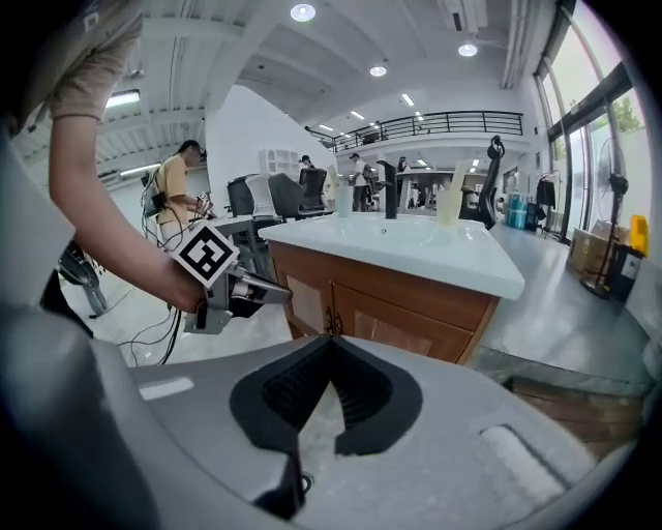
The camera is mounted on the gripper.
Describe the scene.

A wide-angle view of a large, bright indoor space shows a white sink with a black faucet on a brown wooden cabinet. An arm on the left reaches past a gripper device carrying a black-and-white square marker, and dark gripper jaws are in the foreground. Behind are people, office chairs, a railed upper level and tall windows on the right.

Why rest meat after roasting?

So it keeps its juices

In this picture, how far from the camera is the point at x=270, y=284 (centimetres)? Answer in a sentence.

The scene depth at the point at x=270, y=284 is 24.8 cm.

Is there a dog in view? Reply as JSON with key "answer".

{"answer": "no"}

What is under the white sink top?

A brown wooden cabinet

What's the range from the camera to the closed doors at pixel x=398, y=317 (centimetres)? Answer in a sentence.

Along the camera's viewing axis, the closed doors at pixel x=398, y=317 are 25.6 cm out.

